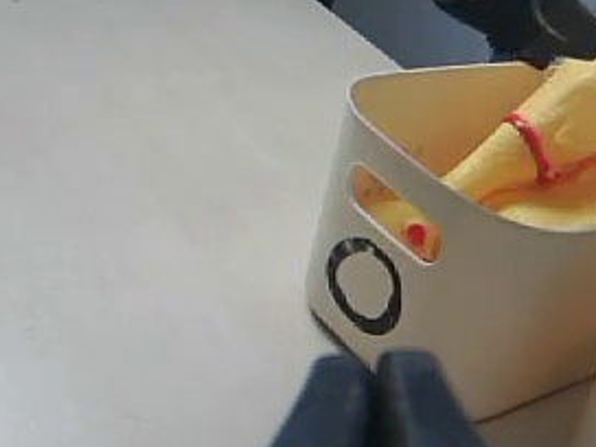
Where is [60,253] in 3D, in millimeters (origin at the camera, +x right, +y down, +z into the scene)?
(-143, 17, 670)

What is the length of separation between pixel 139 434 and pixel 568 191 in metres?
0.297

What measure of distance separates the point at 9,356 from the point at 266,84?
1.391ft

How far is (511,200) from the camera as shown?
65.4cm

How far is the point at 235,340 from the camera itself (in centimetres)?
64.0

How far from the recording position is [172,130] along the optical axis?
83.1cm

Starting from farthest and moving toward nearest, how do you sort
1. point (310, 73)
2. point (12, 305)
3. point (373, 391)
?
point (310, 73) → point (12, 305) → point (373, 391)

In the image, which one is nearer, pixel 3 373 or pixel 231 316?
pixel 3 373

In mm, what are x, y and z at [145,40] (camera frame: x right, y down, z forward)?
(-135, -163, 961)

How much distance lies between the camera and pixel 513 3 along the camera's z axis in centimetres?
54.0

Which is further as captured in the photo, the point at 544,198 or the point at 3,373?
the point at 544,198

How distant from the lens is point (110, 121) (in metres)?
0.821

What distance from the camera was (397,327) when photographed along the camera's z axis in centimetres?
62.0

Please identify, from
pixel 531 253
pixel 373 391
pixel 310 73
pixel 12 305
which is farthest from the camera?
pixel 310 73

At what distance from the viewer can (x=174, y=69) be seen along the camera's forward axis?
36.35 inches

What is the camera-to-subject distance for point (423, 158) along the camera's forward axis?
688mm

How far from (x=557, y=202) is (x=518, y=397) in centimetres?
12.1

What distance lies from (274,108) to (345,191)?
307mm

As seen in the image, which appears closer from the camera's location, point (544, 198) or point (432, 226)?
point (432, 226)

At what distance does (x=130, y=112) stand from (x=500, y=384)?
0.377 m

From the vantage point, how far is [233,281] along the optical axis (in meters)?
0.686

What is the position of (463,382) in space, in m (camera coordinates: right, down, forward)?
(0.094, 0.089, 0.613)

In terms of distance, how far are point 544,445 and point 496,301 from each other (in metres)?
0.101
